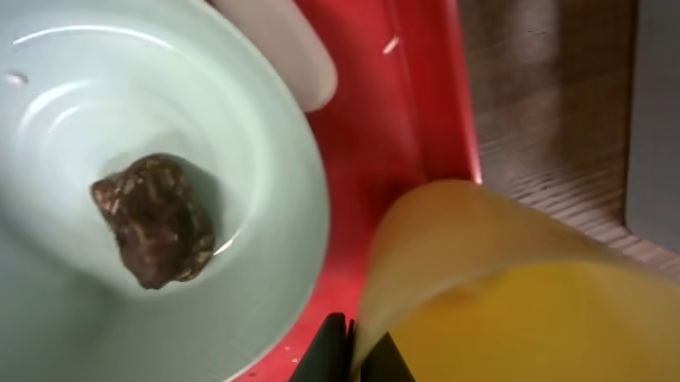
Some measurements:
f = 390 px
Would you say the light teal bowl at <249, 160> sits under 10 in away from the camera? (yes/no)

yes

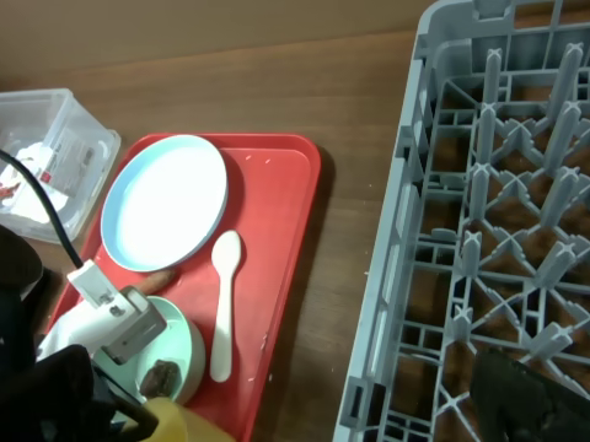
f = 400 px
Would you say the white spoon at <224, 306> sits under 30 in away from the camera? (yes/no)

yes

